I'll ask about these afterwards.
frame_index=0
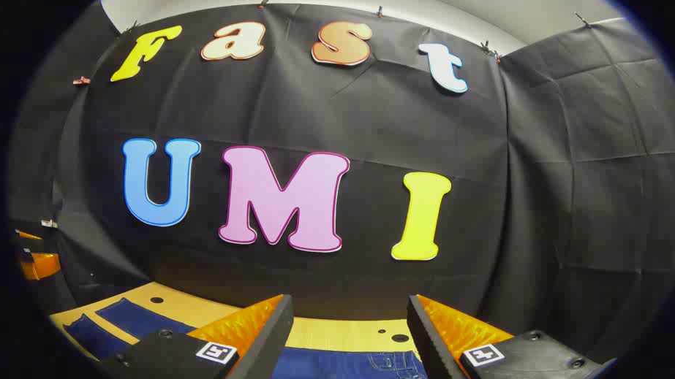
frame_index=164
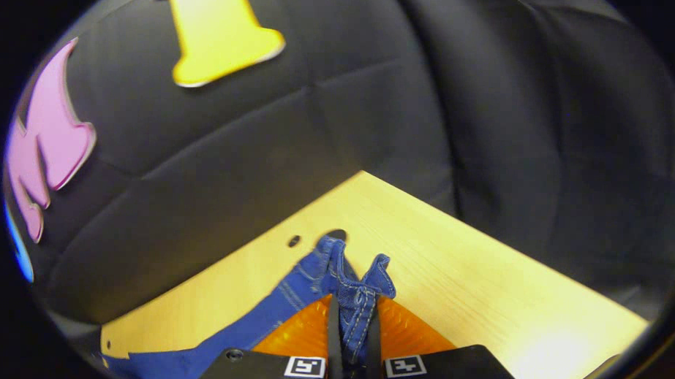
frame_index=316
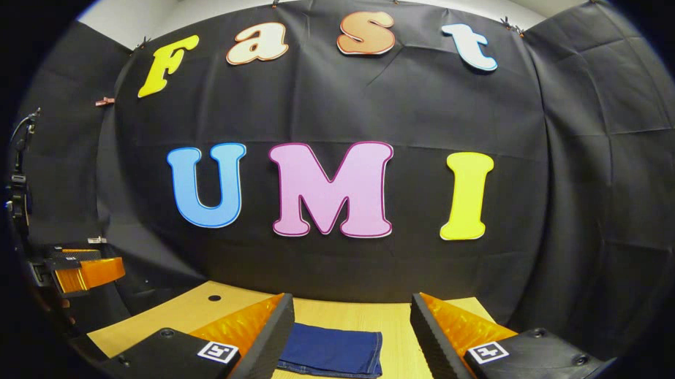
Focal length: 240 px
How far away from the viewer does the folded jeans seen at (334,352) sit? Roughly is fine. 0.47 m
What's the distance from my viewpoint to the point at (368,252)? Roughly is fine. 0.72 m
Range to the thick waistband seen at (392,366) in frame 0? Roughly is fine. 0.42 m
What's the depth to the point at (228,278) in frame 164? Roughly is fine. 0.33 m
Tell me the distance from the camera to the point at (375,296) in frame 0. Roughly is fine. 0.66 m
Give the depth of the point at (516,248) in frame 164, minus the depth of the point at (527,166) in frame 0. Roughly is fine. -0.24 m
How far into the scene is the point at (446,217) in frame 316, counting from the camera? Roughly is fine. 0.68 m
